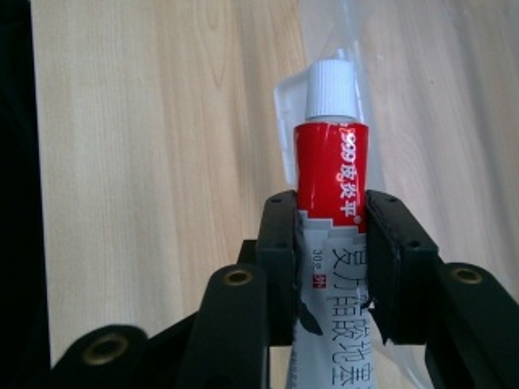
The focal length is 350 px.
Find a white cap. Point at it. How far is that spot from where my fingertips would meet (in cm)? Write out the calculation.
Where the fingertips would meet: at (328, 215), depth: about 11.2 cm
White cap: at (331, 76), depth: about 9.4 cm
Forward = object depth - fingertip depth = 9.4 - 11.2 = -1.8 cm
Right of the fingertips: about -0.1 cm
Down from the fingertips: about -3.8 cm
Total distance = sqrt(forward^2 + right^2 + down^2) = sqrt((-1.8)^2 + (-0.1)^2 + (-3.8)^2) = 4.2 cm
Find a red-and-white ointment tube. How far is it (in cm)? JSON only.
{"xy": [331, 360], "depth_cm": 8.6}
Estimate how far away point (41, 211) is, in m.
0.25
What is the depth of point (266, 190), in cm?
26.9
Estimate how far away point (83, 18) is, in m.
0.26
